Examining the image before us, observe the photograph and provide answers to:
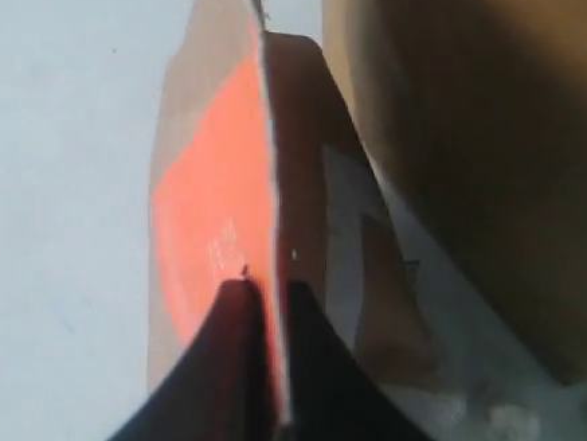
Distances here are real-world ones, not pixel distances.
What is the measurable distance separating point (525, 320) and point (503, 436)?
0.038 m

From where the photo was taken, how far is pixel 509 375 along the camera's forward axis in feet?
0.765

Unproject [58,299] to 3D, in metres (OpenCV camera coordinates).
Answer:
(-0.093, 0.031, 0.262)

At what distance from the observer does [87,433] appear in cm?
24.0

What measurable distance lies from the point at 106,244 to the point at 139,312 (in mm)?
33

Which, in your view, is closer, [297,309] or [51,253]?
[297,309]

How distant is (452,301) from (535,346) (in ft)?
0.097

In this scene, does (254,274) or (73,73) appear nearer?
(254,274)

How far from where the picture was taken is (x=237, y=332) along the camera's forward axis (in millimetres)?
97

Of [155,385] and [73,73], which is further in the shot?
[73,73]

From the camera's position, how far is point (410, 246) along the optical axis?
0.255m

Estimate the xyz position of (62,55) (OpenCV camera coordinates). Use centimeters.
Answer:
(-11.4, -8.1, 31.5)

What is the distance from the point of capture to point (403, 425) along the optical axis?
0.078m

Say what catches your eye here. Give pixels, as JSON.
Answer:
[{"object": "brown pouch", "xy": [219, 211]}]

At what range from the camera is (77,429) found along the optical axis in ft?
0.792

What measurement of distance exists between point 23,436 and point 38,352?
0.095 ft

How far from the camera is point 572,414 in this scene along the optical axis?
0.227 m

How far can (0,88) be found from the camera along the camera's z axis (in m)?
0.312
